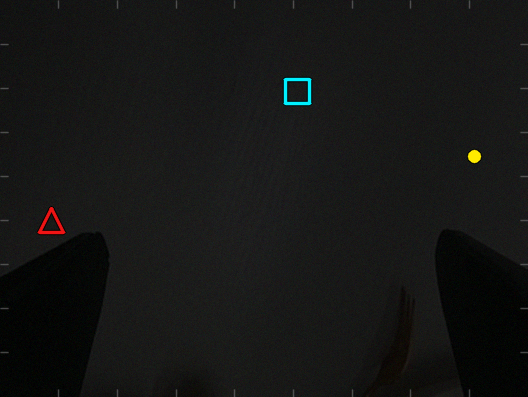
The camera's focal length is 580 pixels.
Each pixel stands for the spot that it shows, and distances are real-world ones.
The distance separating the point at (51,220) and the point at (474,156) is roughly 0.234 m.
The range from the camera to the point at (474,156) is 0.337 m.
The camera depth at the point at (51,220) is 0.272 m.
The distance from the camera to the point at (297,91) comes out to 0.288 m.
